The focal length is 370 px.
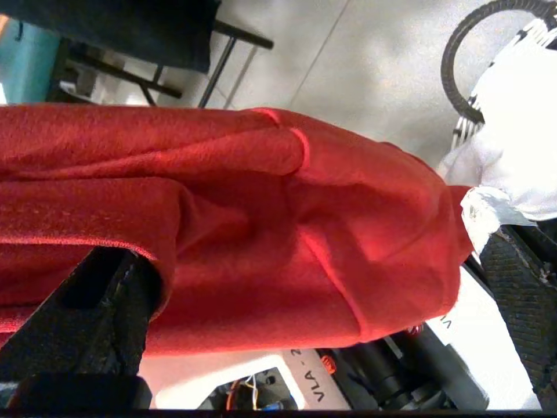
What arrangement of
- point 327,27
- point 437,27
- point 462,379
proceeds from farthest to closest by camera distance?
point 327,27
point 437,27
point 462,379

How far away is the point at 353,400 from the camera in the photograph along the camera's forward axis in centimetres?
41.0

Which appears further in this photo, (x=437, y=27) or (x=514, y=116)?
(x=437, y=27)

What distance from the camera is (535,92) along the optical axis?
14.52 inches

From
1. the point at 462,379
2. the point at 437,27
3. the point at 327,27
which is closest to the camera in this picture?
the point at 462,379

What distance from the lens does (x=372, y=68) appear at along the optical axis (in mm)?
885

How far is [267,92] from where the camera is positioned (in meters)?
1.17

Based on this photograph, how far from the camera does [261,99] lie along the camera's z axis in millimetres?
1190

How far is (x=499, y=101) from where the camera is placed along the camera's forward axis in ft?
1.29

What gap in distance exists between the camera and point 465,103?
415mm

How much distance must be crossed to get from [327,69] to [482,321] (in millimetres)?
747

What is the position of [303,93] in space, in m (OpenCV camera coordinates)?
(0.070, -0.323, 1.054)

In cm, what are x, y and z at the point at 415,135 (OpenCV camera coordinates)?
(29.4, -15.7, 79.3)

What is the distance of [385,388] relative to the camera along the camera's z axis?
458 millimetres

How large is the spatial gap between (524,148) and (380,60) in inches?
22.85

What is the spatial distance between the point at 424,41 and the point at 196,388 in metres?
0.79

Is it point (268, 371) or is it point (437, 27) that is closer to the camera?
point (268, 371)

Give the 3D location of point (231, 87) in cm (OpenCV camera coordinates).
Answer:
(-16.4, -42.3, 131.6)

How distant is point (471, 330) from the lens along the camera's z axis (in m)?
0.47

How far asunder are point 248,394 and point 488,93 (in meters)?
0.46

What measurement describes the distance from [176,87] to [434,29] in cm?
111.7

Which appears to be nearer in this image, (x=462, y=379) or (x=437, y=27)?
(x=462, y=379)

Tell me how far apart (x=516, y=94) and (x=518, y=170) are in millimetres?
83
